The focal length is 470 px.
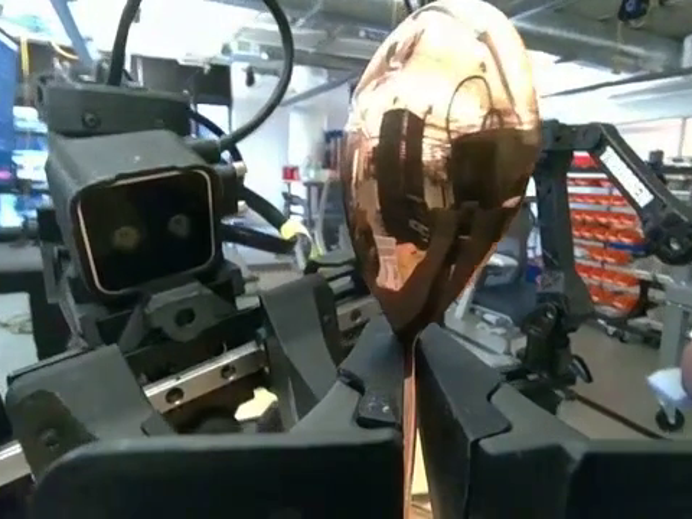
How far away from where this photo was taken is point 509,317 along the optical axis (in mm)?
2083

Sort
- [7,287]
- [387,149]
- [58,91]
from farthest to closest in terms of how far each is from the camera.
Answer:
1. [7,287]
2. [58,91]
3. [387,149]

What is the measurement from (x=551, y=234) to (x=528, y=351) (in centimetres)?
18.2

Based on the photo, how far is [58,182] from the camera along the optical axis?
6.97 inches

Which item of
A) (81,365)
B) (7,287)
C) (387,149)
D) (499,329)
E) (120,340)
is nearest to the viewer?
(387,149)

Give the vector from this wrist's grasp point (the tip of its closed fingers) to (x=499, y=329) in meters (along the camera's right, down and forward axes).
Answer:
(0.680, 0.296, 1.964)

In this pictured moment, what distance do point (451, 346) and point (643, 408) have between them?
2.63 meters

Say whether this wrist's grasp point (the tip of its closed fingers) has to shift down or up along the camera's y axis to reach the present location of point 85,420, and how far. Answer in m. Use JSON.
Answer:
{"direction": "down", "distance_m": 0.026}

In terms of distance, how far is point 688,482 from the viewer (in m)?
0.04

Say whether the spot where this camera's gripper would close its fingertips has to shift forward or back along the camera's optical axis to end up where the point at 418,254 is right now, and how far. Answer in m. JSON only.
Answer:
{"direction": "back", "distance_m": 0.021}

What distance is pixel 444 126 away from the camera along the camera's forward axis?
80 mm

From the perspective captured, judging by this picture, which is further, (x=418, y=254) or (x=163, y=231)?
(x=163, y=231)

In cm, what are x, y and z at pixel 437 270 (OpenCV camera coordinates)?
(1.7, 0.2, 8.6)

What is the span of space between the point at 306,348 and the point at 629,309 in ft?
11.34

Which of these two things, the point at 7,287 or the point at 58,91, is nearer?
the point at 58,91

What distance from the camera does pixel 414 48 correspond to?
8.6cm

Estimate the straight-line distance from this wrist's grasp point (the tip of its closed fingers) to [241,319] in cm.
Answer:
10.2

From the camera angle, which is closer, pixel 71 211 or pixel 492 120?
pixel 492 120

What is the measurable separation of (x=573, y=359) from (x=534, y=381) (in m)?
0.08

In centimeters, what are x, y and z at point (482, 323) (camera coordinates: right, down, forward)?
(62.3, 29.3, 209.5)

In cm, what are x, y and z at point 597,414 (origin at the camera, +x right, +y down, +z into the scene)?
(120.7, 74.3, 215.0)

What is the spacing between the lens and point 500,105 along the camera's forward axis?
0.255 feet

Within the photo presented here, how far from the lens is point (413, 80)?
8.3 centimetres

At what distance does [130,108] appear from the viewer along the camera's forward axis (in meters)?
0.22

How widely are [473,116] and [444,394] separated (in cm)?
4.7

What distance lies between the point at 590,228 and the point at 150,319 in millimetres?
3549

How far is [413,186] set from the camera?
0.08 m
